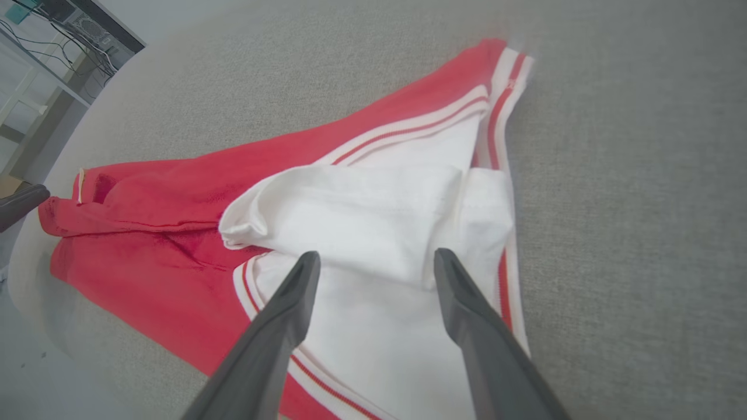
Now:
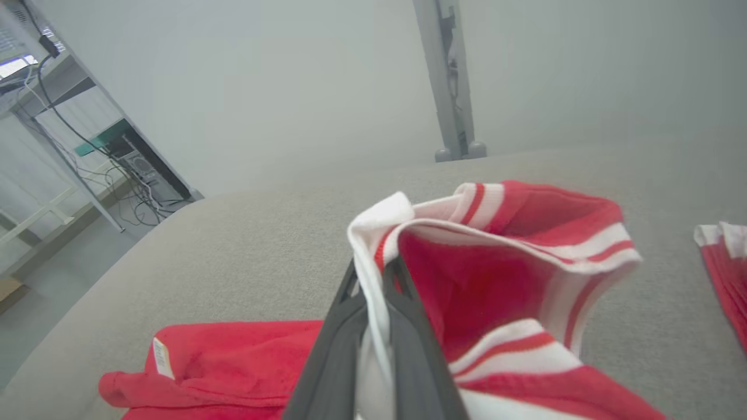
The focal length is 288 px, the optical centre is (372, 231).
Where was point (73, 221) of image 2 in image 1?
[48, 110]
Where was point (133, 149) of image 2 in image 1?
[74, 8]
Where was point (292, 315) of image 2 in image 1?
[236, 136]
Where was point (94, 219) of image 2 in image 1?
[69, 105]
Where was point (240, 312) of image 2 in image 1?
[185, 146]
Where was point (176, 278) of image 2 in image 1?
[124, 127]
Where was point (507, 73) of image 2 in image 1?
out of view
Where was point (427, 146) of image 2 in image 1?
out of view
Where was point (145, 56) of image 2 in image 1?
out of view
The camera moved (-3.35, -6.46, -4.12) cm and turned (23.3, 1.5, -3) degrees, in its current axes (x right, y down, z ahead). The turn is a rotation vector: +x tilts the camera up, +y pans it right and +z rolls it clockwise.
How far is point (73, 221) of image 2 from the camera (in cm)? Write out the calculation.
Match in image 1: (48, 110)
Lens distortion: too large to triangulate
Depth by eye ~ 170.4 cm
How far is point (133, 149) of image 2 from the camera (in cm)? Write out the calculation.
Match in image 1: (74, 8)
Lens distortion: too large to triangulate
Depth by eye ~ 127.9 cm
